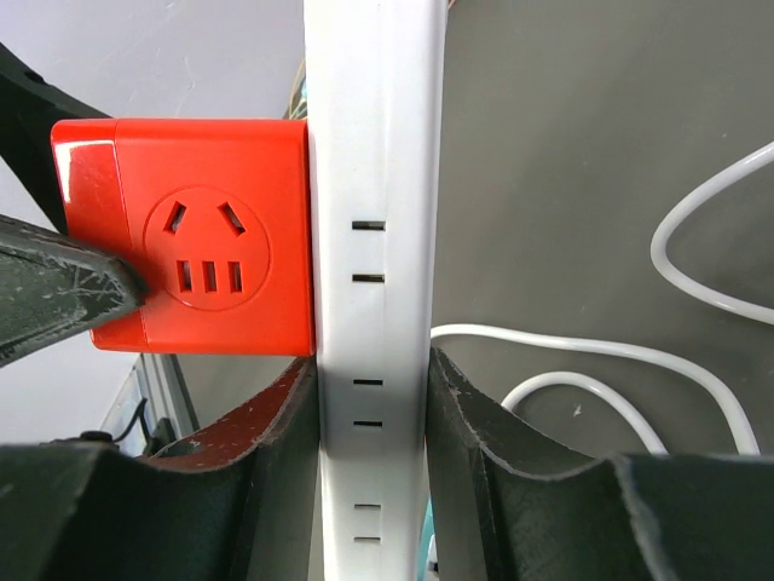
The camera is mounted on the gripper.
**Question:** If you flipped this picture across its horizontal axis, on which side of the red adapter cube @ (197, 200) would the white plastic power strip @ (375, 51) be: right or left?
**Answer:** right

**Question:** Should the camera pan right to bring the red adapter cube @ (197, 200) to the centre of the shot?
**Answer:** no

